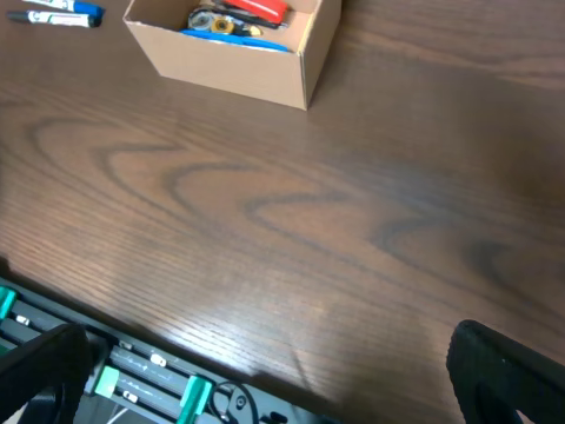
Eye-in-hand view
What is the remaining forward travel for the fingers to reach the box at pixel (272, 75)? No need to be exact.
0.34 metres
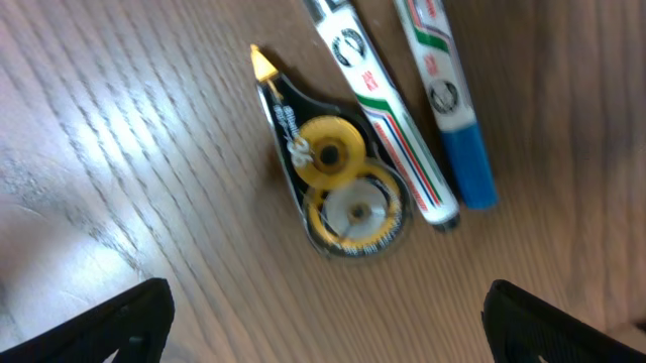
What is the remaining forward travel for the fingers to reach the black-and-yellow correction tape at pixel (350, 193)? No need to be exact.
0.05 metres
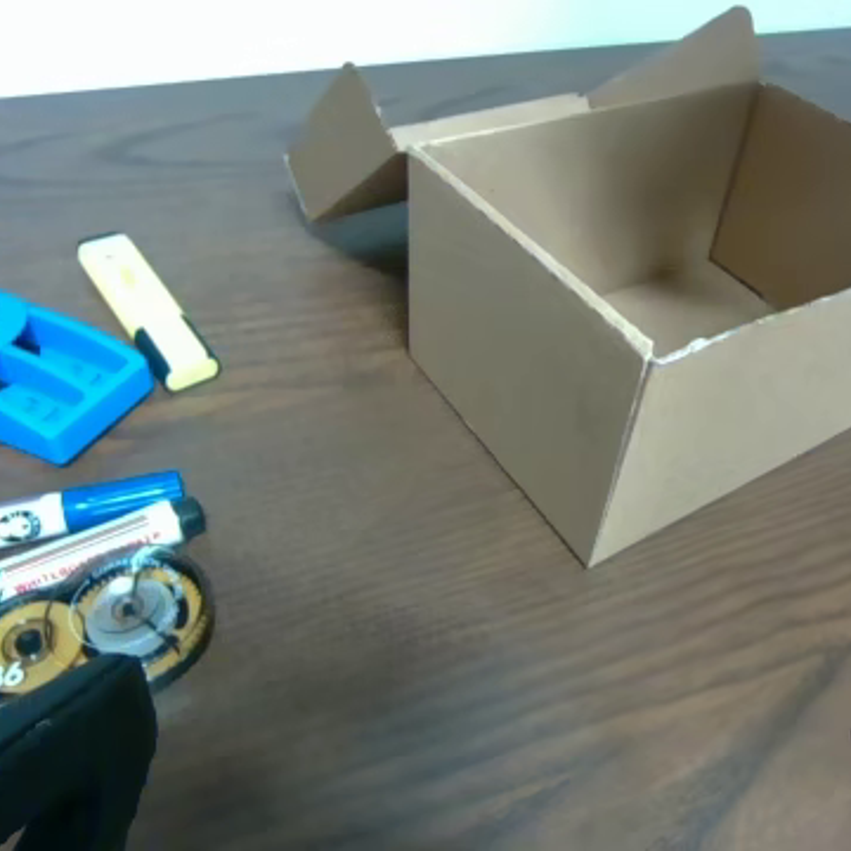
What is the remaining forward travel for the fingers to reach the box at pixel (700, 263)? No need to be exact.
0.35 metres
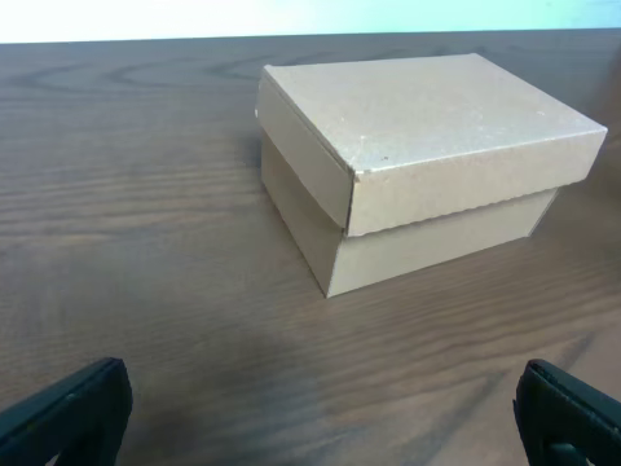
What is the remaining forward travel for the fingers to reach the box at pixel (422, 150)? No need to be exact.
0.15 metres
